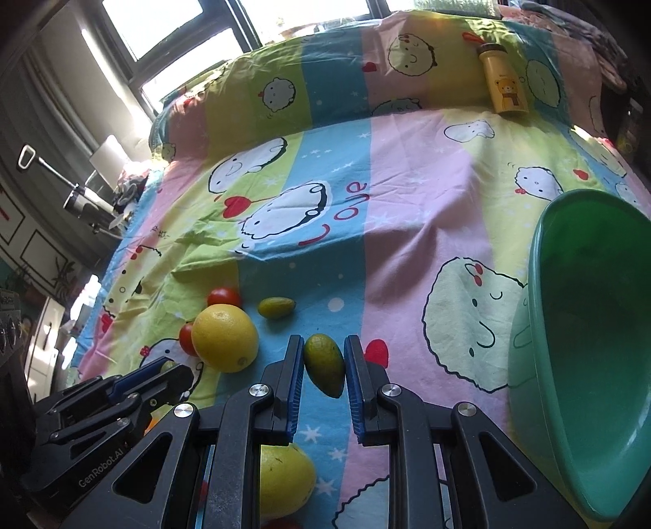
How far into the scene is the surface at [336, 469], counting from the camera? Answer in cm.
12.8 centimeters
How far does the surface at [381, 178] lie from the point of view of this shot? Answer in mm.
253 millimeters
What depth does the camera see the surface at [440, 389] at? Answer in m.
0.118 meters
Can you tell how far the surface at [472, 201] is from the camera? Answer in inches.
7.5 inches
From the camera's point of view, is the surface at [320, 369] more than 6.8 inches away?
no
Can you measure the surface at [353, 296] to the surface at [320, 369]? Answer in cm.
9.9 centimeters
